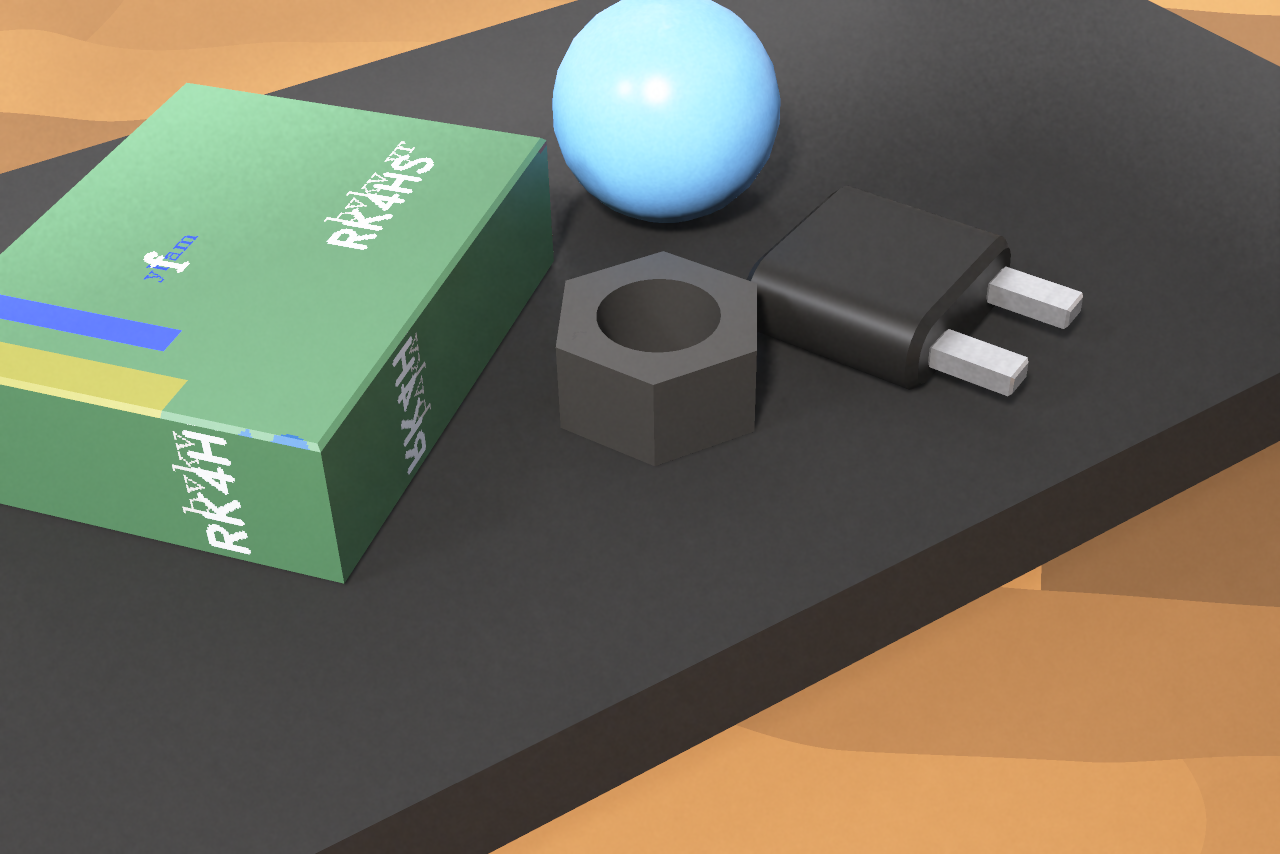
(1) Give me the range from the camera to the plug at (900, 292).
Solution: About 28.9 cm
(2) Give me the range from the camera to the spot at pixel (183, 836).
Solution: About 22.5 cm
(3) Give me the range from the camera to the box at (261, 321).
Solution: About 26.6 cm
